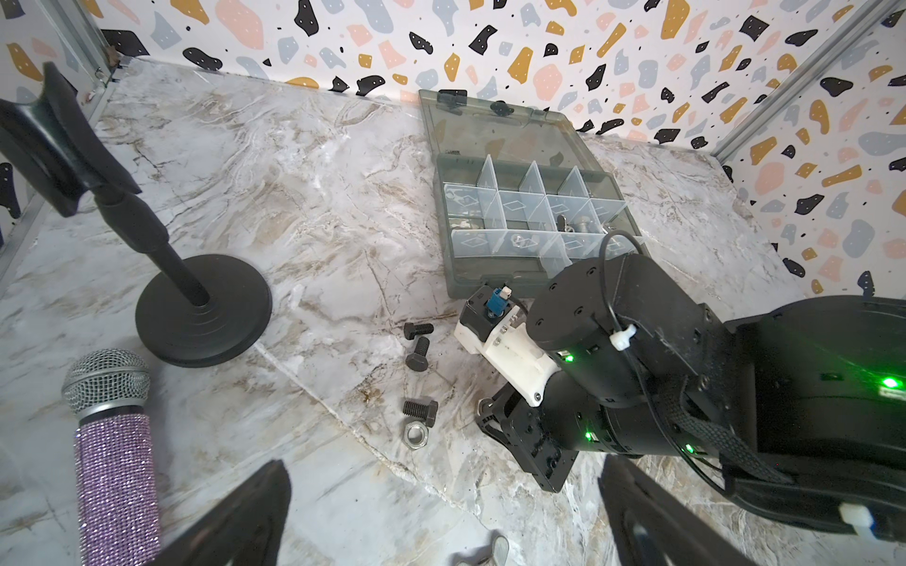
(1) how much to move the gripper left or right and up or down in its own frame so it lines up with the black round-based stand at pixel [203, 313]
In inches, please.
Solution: 9.3 inches to the left, then 2.6 inches down
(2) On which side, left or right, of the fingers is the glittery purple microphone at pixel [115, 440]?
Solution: left
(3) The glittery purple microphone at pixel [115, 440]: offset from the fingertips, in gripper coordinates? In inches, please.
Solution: 9.7 inches to the left, then 4.3 inches down, then 4.0 inches forward
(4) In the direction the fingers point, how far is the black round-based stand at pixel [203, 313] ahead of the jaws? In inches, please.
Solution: 8.0 inches
